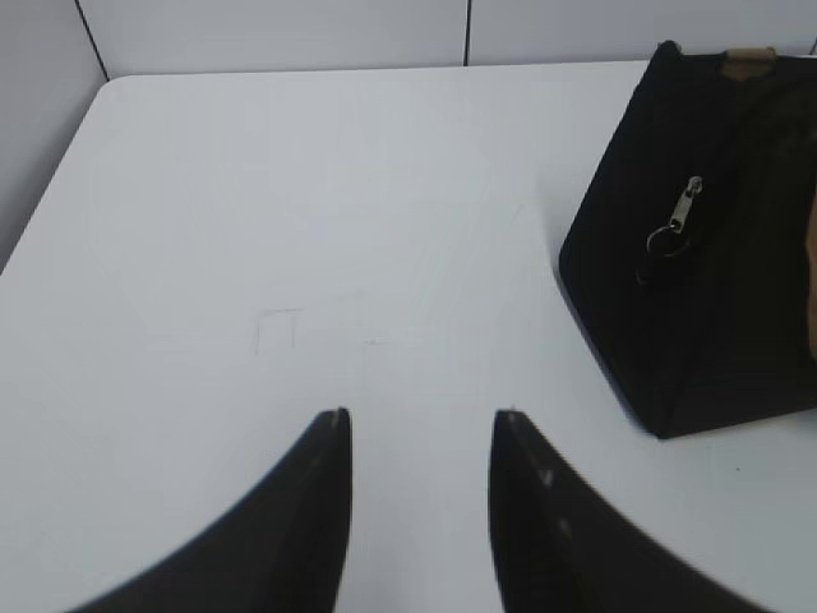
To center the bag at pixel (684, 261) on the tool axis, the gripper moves 5.4 in to the right and 1.1 in down.
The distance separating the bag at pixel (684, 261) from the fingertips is 9.8 in.
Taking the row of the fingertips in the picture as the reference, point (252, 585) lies below it.
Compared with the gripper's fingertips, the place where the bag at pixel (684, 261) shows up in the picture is higher.
